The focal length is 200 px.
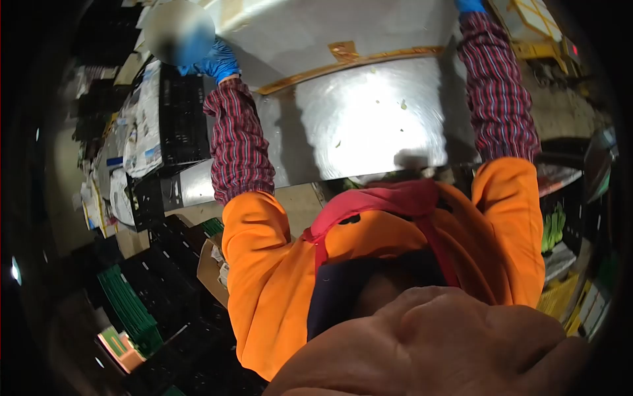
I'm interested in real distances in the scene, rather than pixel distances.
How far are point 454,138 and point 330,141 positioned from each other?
14.59 inches

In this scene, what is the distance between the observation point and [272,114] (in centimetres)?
60.5

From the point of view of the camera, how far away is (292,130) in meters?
0.604

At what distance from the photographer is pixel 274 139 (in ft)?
2.038

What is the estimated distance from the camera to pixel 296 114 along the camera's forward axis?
586mm

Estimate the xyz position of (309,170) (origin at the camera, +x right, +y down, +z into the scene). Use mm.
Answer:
(-19, -116, 638)

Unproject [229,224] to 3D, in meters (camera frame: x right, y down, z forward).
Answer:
(-0.117, 0.024, 0.259)

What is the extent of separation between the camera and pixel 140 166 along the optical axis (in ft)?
1.968

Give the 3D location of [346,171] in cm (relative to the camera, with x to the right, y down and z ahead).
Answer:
(8.9, -10.2, 57.8)

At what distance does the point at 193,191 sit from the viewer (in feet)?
2.790

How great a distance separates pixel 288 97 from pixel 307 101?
0.072 meters

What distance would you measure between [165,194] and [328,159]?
96.9 centimetres

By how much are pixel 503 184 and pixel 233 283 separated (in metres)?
0.349

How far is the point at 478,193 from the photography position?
212 mm

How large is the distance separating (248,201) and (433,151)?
47.9 cm

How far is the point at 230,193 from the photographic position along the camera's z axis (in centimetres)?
29.4

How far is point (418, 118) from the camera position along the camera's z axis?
18.05 inches
